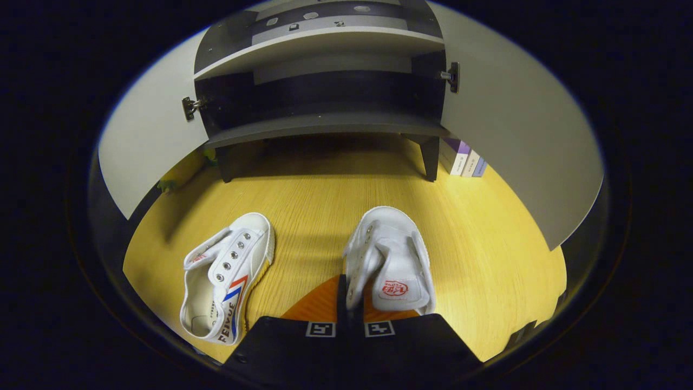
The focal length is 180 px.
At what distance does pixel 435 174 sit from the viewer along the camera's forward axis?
1.010ft

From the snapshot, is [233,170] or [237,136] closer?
[237,136]

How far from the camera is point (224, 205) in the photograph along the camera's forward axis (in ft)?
0.991

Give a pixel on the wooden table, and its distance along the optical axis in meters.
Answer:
(486, 244), 0.204 meters

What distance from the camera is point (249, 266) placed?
0.163 m

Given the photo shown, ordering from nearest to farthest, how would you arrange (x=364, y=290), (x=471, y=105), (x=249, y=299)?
1. (x=364, y=290)
2. (x=471, y=105)
3. (x=249, y=299)

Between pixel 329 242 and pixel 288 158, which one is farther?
pixel 288 158

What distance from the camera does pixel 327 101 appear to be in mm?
422

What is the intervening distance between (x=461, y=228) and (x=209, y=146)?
0.504 meters

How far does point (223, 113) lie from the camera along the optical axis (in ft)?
0.975

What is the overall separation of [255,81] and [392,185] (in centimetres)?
58.2

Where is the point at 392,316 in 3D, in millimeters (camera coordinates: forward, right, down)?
(77, 27, 78)

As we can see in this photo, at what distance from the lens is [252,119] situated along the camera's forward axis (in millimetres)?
344

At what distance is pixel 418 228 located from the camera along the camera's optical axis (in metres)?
0.242

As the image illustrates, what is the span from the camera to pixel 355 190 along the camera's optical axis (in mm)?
314

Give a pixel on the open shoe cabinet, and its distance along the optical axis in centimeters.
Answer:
[325,122], 24.8 centimeters

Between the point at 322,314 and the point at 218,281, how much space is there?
123 mm

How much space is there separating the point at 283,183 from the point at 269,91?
0.404 m

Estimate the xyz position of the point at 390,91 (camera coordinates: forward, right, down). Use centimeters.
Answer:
(42.0, 13.5, -37.6)
